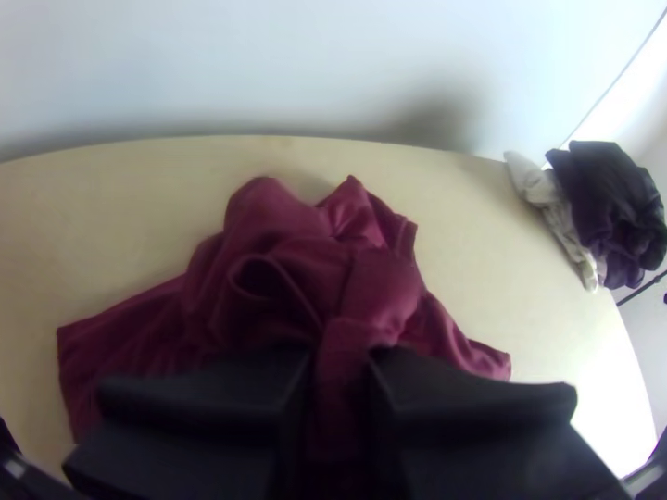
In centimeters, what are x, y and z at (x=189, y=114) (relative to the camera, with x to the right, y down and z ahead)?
(-21.4, -20.3, 41.2)

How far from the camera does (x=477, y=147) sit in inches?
27.98

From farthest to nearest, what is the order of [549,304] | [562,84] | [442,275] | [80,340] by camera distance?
[562,84], [549,304], [442,275], [80,340]

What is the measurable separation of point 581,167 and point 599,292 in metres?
0.251

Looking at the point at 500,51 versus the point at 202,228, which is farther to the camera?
the point at 500,51

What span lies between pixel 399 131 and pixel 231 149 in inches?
14.91

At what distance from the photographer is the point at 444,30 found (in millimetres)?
406

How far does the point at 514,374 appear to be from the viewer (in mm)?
297

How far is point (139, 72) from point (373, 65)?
1.147 feet

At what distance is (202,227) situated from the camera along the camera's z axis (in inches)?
10.72

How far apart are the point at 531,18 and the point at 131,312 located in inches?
28.78

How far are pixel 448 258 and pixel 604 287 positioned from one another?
456mm

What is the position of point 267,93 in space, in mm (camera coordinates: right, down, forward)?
(-100, -236, 435)

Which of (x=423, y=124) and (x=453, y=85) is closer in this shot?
(x=453, y=85)

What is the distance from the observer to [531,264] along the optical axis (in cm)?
41.4

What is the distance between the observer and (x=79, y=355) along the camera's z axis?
164mm

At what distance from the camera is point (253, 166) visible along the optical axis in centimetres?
33.3

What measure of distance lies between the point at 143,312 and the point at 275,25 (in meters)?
0.374

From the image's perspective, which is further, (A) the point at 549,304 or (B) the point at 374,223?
(A) the point at 549,304

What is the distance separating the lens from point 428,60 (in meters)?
0.459

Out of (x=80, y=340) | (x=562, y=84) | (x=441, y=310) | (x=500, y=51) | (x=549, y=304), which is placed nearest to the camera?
(x=80, y=340)

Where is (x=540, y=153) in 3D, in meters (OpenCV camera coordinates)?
(0.636, -0.302, 0.803)

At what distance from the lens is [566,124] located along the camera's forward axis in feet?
2.326
